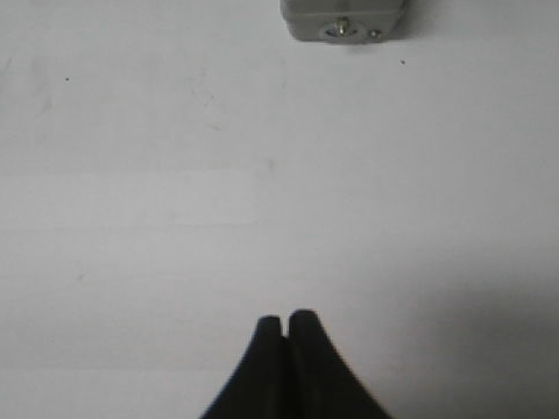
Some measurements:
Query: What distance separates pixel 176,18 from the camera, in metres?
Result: The camera is 0.320 metres from pixel 176,18.
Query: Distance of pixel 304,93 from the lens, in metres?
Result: About 0.309 metres.
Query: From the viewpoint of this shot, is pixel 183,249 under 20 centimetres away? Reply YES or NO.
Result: NO
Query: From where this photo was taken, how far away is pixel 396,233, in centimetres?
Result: Around 29.6 centimetres.
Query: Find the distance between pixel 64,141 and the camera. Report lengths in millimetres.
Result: About 316 millimetres from the camera.
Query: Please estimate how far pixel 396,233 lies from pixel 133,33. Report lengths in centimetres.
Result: About 18.2 centimetres apart.
